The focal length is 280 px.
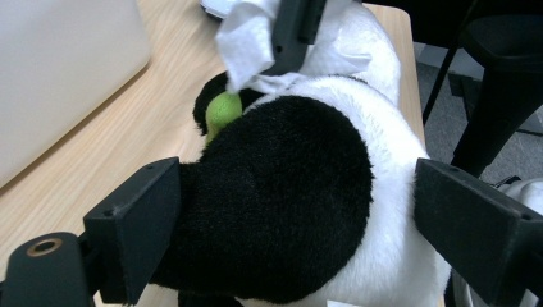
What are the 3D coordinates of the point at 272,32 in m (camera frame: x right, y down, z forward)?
(0.000, -0.045, 0.104)

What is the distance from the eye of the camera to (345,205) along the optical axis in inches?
3.99

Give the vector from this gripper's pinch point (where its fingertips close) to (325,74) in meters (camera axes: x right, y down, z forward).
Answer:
(0.015, -0.042, 0.010)

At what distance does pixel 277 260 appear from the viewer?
0.095m

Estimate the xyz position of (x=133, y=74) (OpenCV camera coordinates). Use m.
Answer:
(-0.151, -0.087, 0.303)

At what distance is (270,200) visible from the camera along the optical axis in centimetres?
10.1

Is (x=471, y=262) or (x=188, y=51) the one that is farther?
(x=188, y=51)

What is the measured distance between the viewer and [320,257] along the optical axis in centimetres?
9.7

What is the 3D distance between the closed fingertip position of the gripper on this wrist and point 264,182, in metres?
0.017

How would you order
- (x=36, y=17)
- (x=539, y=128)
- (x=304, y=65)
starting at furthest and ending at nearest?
(x=539, y=128) > (x=36, y=17) > (x=304, y=65)

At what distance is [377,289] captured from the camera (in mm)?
100

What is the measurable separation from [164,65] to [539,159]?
4.583ft

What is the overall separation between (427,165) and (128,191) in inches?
3.40

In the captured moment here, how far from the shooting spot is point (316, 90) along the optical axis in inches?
4.58

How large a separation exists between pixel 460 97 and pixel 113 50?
1.445 m

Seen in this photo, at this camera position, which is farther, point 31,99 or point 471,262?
point 31,99

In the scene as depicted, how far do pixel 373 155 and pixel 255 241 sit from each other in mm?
52

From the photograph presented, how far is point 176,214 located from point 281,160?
41 mm

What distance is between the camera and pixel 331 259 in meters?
0.097

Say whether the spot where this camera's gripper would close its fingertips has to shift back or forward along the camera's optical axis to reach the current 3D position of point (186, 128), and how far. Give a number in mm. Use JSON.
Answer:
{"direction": "forward", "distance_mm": 161}

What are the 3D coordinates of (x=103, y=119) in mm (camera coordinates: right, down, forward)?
(-169, -34, 277)

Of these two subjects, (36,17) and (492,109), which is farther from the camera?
(492,109)

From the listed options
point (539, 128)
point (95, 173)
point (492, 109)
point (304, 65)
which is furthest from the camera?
point (539, 128)

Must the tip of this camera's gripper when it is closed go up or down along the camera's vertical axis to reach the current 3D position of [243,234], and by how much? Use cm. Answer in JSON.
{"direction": "down", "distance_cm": 2.1}

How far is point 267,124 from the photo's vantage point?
0.360 ft

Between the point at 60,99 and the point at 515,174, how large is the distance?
1.360 m

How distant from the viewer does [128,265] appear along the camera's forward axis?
60mm
